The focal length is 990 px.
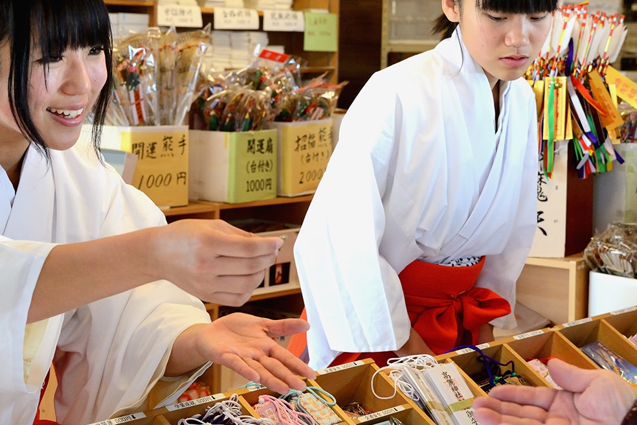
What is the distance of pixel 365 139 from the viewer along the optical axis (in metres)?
2.29

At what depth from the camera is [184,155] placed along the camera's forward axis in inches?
133

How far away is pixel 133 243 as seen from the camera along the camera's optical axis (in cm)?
120

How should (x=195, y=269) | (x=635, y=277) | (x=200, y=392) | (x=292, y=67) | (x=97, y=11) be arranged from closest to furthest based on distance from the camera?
(x=195, y=269), (x=97, y=11), (x=200, y=392), (x=635, y=277), (x=292, y=67)

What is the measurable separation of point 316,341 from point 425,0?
3.61 meters

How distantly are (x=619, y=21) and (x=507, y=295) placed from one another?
1075 mm

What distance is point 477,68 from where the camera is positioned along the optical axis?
2408 mm

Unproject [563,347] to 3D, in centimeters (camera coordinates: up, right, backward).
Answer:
(-27, 48, -199)

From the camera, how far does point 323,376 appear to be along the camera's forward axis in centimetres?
164

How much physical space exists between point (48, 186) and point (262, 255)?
692 mm

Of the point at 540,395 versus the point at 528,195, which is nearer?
the point at 540,395

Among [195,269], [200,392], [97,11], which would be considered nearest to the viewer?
[195,269]

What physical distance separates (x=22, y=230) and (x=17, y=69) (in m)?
0.32

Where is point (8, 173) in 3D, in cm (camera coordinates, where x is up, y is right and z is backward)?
(7, -53, -166)

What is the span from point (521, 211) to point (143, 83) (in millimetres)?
1320

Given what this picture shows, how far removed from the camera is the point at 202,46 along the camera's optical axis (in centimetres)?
322

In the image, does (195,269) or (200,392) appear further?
(200,392)

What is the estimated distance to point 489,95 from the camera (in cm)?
241

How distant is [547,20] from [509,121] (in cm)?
29

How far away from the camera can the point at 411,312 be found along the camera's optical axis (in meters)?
2.38

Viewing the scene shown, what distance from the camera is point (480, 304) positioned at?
2472 millimetres

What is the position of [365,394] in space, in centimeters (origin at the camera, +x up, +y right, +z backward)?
(-31, 8, -170)

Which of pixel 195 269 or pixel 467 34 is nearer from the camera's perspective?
pixel 195 269
